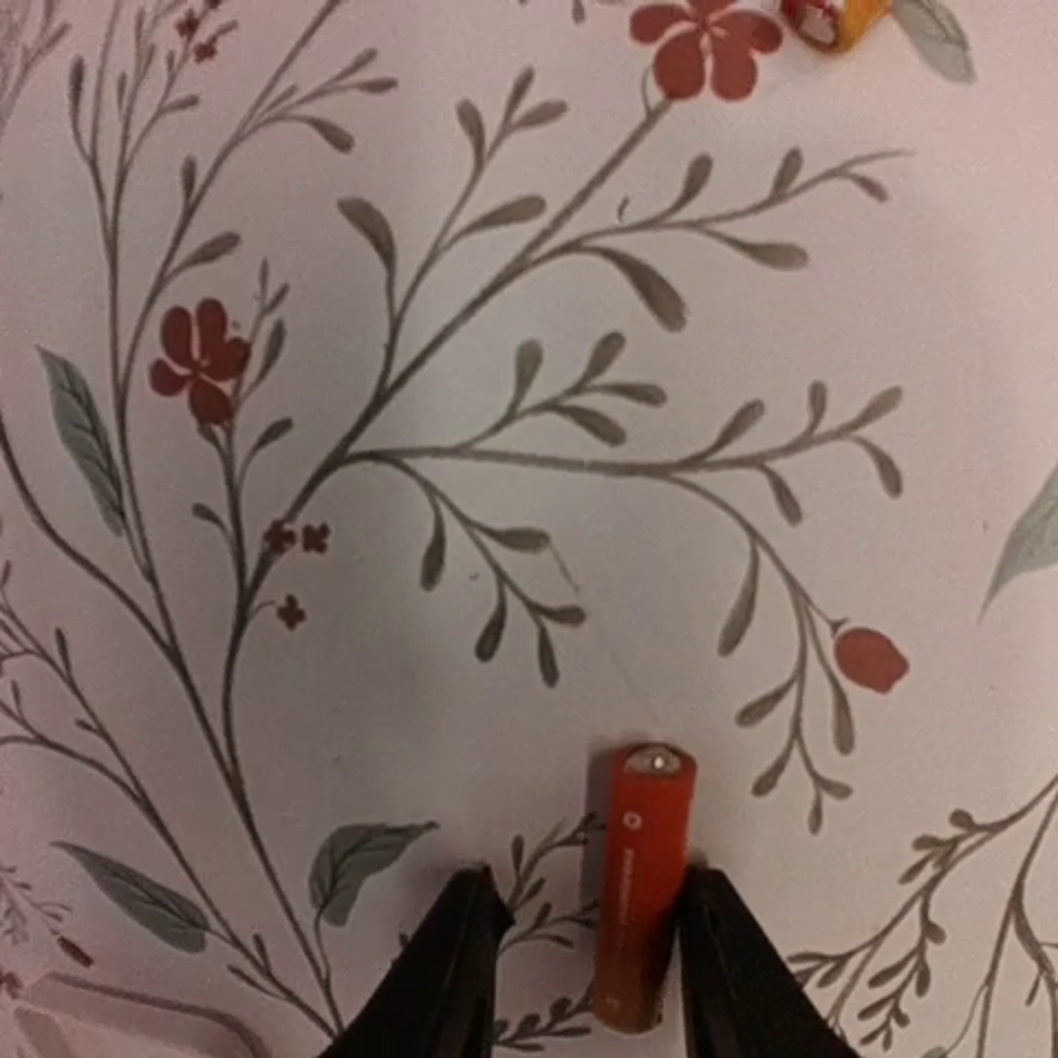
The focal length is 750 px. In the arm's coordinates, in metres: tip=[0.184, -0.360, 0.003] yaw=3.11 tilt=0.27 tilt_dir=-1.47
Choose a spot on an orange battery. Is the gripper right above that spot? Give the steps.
Orange battery: pixel (653, 776)
Going straight down, the gripper lands at: (588, 907)
Error right in the image ≈ 0.007 m
Error up in the image ≈ 0.022 m
Image right, in the arm's axes = (cos(yaw), sin(yaw)) = (cos(3.11), sin(3.11)) = (-1.000, 0.032)
Image up, in the arm's axes = (-sin(yaw), cos(yaw)) = (-0.032, -1.000)
Move = error right × image right + error up × image up = 0.007 × (-1.000, 0.032) + 0.022 × (-0.032, -1.000) = (-0.008, -0.022) m
Target = tip + move = (0.184, -0.360) + (-0.008, -0.022) = (0.176, -0.382) m
Distance to move = √((-0.008)² + (-0.022)²) = 0.023 m
Lined up (within 0.02 m)? 0.023 ≥ 0.02, so no
